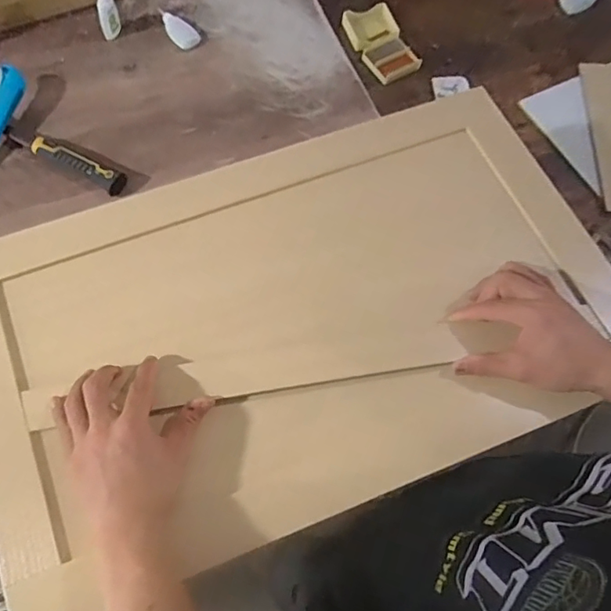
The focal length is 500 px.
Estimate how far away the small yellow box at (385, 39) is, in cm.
82.4
